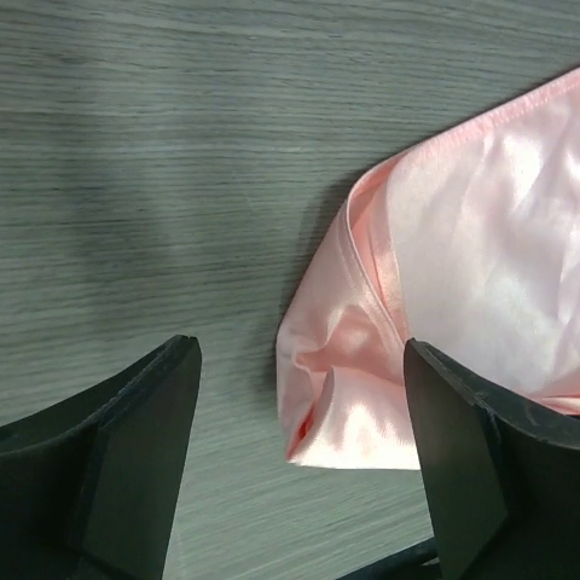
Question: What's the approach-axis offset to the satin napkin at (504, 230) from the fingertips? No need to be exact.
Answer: 91 millimetres

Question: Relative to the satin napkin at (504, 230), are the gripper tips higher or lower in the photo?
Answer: lower

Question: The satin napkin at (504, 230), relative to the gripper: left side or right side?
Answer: right

